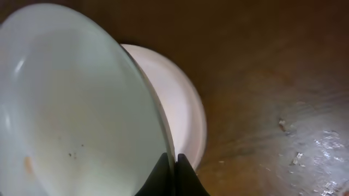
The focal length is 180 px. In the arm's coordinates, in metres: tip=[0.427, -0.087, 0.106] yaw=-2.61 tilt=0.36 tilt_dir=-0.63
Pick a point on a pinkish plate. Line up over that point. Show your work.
Pinkish plate: pixel (185, 120)
Going straight down, the gripper lands at: (187, 117)
Error right in the picture: about -0.003 m
Error up in the picture: about -0.003 m
Picture right, in the arm's axes = (cos(yaw), sin(yaw)) = (cos(-2.61), sin(-2.61)) = (-0.862, -0.507)
Picture up, in the arm's axes = (-sin(yaw), cos(yaw)) = (0.507, -0.862)
Move = error right * picture right + error up * picture up = -0.003 * (-0.862, -0.507) + (-0.003) * (0.507, -0.862) = (0.001, 0.004) m
New position = tip + move = (0.427, -0.087) + (0.001, 0.004) = (0.428, -0.083) m
Distance to move = sqrt(0.001^2 + 0.004^2) = 0.004 m
Lined up before moving (within 0.02 m)? 0.004 < 0.02, so yes
